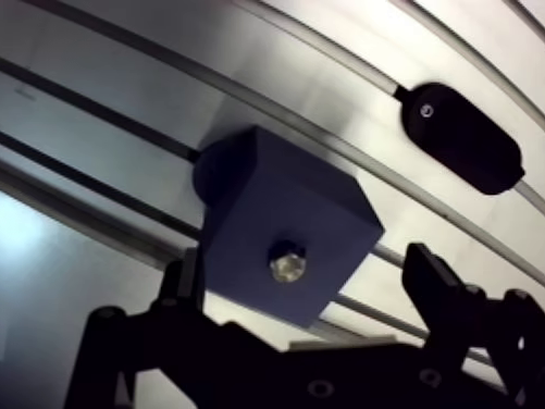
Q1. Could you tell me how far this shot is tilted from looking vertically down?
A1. 26 degrees

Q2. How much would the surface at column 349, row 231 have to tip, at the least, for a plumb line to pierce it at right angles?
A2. 2 degrees

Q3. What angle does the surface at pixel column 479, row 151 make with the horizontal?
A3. 6 degrees

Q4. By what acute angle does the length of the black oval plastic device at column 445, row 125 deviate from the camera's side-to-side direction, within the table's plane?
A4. 30 degrees

